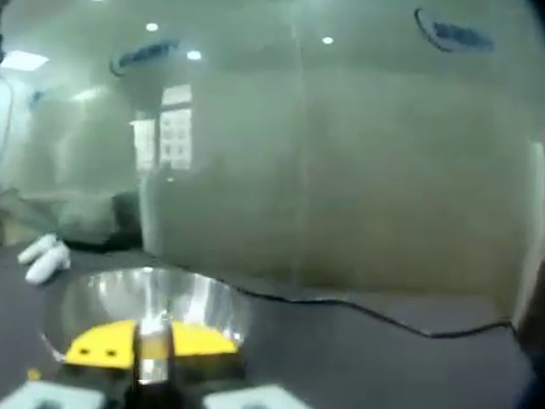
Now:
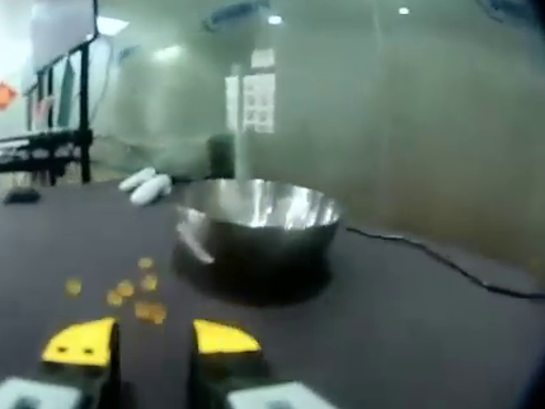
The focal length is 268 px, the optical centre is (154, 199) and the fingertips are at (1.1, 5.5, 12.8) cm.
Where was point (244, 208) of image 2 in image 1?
[134, 307]
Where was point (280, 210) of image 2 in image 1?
[176, 309]
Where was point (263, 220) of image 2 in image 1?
[157, 320]
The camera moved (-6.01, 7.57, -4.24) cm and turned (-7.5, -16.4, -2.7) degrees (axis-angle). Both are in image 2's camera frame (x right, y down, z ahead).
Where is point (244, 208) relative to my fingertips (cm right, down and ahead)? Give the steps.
In image 1: (134, 307)
Lens distortion: too large to triangulate
Depth by eye ≈ 34.0 cm
Right of the camera ≈ 11.9 cm
Down from the camera ≈ 1.3 cm
From the fingertips = (right, down, depth) - fingertips = (11.9, 1.3, 34.0) - (1.1, 5.5, 12.8) = (10.8, -4.2, 21.2) cm
Would the fingertips close on that exact spot? no
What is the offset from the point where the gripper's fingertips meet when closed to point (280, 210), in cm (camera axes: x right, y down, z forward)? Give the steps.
In image 1: (176, 309)
Lens distortion: too large to triangulate
Depth by eye ≈ 31.8 cm
Right of the camera ≈ 16.2 cm
Down from the camera ≈ 1.4 cm
From the fingertips = (right, down, depth) - fingertips = (16.2, 1.4, 31.8) - (1.1, 5.5, 12.8) = (15.1, -4.1, 19.0) cm
Would the fingertips close on that exact spot? no
